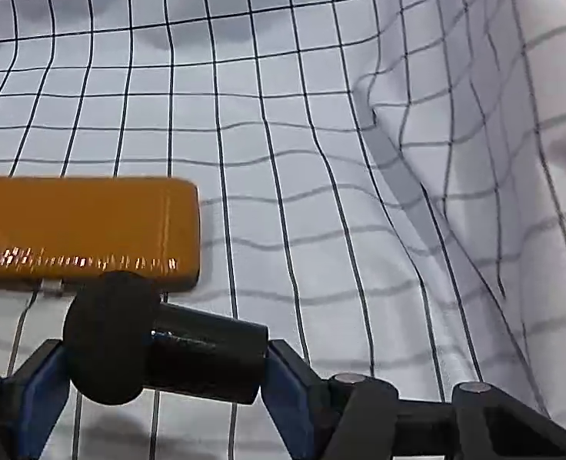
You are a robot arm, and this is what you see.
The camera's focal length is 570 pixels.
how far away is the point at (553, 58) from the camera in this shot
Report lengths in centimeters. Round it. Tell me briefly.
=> From the viewpoint of this photo, the point at (553, 58) is 23 cm away.
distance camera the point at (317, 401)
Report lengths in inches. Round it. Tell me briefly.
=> The point at (317, 401) sits 4 in from the camera.
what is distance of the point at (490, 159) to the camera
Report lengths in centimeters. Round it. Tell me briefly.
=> The point at (490, 159) has a depth from the camera of 30 cm.
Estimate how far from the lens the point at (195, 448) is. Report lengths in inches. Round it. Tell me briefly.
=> Seen from the camera, the point at (195, 448) lies at a depth of 9 in.
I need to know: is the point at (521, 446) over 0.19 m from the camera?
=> No
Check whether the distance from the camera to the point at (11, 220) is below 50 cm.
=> Yes
